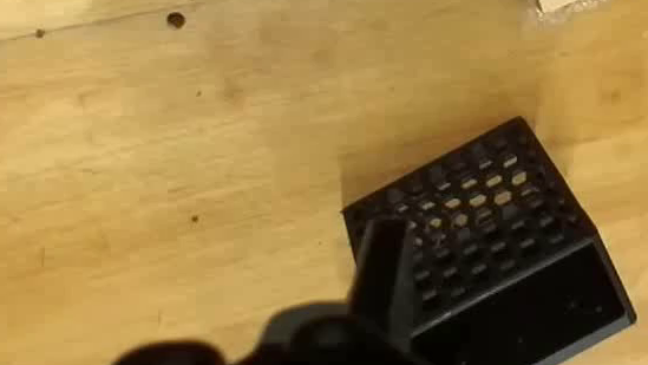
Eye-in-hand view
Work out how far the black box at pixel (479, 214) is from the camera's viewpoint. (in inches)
Approximately 19.6 inches

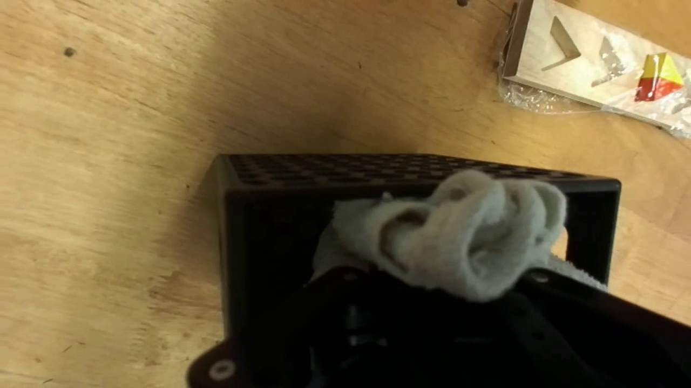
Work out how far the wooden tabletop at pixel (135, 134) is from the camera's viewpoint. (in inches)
Approximately 8.1 inches

